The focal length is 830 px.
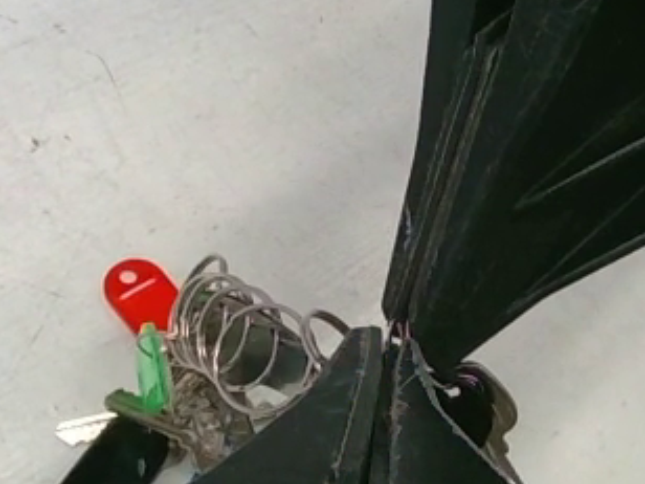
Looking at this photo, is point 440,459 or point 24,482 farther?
point 24,482

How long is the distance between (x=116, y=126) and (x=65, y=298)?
0.248 feet

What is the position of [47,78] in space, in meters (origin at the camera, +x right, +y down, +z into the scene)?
(-0.107, -0.064, 0.335)

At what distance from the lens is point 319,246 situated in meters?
0.330

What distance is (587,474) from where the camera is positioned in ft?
1.027

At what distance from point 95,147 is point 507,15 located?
211 millimetres

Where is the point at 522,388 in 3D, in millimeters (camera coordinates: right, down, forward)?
(80, 59, 323)

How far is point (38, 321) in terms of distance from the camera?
0.287m

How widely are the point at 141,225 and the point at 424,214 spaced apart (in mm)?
175

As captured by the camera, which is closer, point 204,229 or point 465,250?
point 465,250

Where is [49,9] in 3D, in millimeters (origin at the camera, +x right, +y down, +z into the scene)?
(-111, -95, 352)

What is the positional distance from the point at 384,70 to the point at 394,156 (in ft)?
0.161

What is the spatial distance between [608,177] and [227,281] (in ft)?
0.565

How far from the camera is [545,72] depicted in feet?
0.452

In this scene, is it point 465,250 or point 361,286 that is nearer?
point 465,250

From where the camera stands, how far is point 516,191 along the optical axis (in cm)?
15.2

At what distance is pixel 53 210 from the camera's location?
0.308 m

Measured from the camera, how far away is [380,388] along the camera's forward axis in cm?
11.2

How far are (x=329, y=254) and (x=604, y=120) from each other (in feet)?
0.612

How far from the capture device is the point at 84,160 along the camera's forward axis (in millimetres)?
322

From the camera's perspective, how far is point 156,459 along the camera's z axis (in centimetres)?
27.5

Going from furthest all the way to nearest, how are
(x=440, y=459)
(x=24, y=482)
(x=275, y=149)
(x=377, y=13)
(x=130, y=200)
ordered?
(x=377, y=13), (x=275, y=149), (x=130, y=200), (x=24, y=482), (x=440, y=459)

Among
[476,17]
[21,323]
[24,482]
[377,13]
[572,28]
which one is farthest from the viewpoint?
[377,13]
